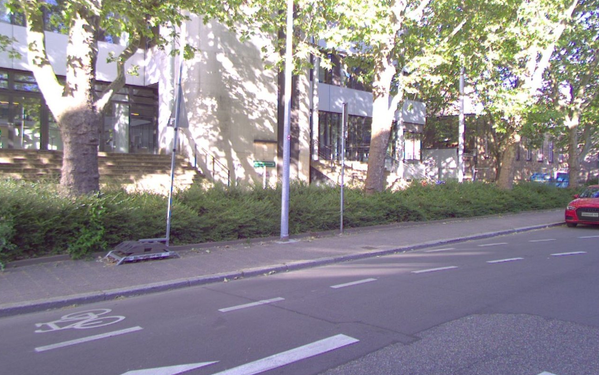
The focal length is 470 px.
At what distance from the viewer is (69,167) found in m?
8.26

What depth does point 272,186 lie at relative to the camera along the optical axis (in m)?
13.0

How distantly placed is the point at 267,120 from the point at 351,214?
9.28 meters

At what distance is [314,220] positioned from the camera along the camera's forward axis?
1170cm

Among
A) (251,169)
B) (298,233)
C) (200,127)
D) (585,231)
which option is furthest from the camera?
(251,169)

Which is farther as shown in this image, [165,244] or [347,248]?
[347,248]

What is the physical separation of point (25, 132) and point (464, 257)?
20.6m

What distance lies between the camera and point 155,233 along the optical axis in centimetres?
881

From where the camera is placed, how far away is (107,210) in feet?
27.1

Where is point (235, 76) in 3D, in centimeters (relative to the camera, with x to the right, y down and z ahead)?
(-270, -450, 1941)

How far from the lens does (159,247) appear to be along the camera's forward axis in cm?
807

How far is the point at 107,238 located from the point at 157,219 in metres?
1.05

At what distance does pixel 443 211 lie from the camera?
51.0 ft

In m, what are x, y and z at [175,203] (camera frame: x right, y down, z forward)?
(-2.58, 0.32, 9.61)

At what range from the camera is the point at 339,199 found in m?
12.9

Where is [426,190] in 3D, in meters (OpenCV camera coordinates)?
(4.43, 0.10, 16.67)

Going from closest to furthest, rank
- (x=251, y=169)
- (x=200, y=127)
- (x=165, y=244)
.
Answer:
(x=165, y=244)
(x=200, y=127)
(x=251, y=169)

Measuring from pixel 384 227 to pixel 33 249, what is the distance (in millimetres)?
8724

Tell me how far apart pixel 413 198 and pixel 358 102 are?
60.4 feet

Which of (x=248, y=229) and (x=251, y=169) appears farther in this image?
(x=251, y=169)

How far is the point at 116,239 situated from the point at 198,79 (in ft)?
38.3

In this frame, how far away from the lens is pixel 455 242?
38.0ft
